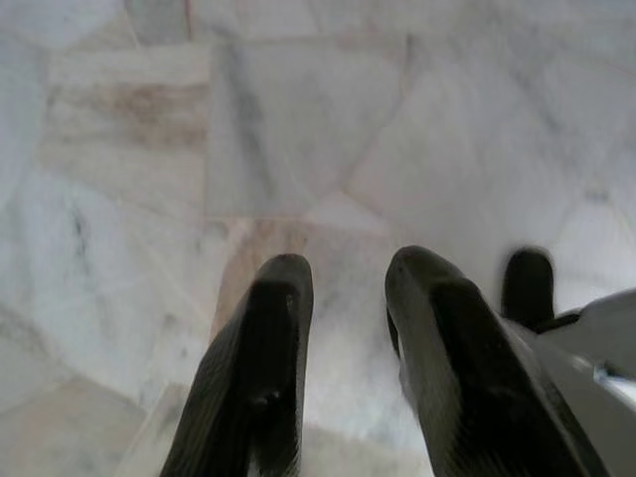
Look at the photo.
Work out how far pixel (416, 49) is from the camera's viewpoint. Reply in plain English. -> Pixel (416, 49) appears at a camera distance of 661 mm.
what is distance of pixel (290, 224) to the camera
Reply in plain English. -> Pixel (290, 224) lies at roughly 673 mm from the camera.
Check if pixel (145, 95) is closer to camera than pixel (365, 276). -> no
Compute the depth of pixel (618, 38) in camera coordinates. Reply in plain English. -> Measured from the camera, pixel (618, 38) is 618 mm away.
